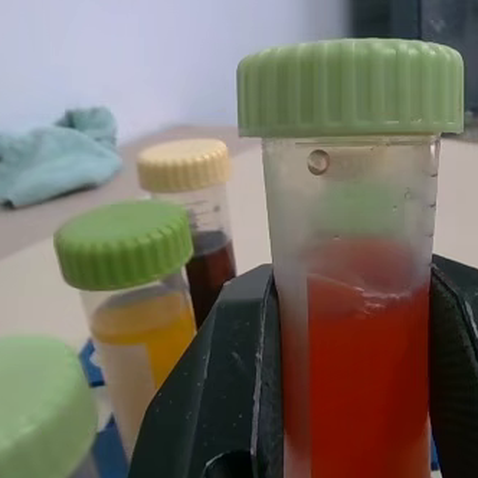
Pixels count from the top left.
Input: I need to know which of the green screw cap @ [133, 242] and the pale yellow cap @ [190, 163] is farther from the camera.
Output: the pale yellow cap
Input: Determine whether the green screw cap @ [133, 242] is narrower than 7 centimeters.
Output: Yes.
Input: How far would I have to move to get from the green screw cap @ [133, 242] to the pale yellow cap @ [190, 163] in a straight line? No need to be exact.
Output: Roughly 7 centimeters in a straight line.
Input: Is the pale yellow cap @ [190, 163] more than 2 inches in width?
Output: No.
